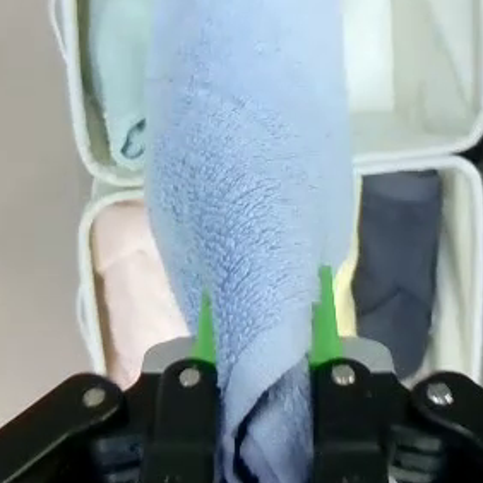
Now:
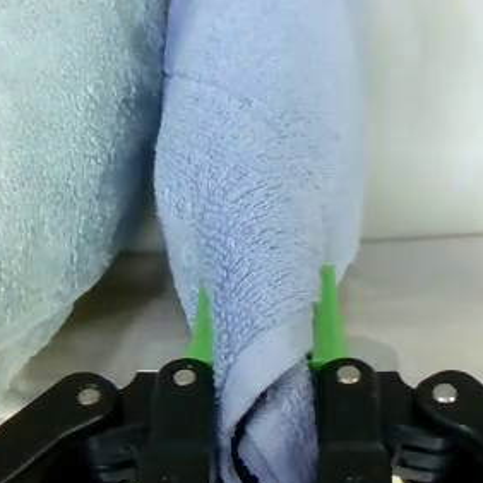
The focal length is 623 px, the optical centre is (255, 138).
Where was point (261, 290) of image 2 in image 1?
moved
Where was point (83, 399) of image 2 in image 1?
on the gripper
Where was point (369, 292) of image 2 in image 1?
hidden
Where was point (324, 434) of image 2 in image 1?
on the gripper
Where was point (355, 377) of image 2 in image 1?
on the gripper
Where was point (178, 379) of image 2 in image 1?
on the gripper
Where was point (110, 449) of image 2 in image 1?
on the gripper
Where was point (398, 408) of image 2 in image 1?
on the gripper
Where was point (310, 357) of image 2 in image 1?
on the gripper
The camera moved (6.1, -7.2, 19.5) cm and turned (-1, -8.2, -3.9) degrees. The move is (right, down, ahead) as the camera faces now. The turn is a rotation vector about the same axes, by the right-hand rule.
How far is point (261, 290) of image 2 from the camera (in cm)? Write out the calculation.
In image 1: it moved, so can't triangulate
Depth by eye ≈ 12.7 cm
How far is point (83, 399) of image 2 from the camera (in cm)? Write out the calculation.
In image 1: it moves with the camera, so can't triangulate
Depth by eye ≈ 9.8 cm
